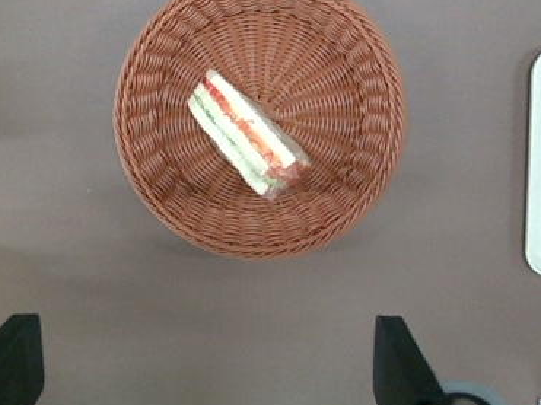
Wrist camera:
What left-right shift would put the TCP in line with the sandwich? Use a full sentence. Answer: The side-to-side move that centers the gripper on the sandwich is 0.007 m right.
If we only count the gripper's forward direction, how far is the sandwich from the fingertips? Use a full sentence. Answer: Only counting the approach direction, the sandwich is forward of the fingertip plane by 0.374 m.
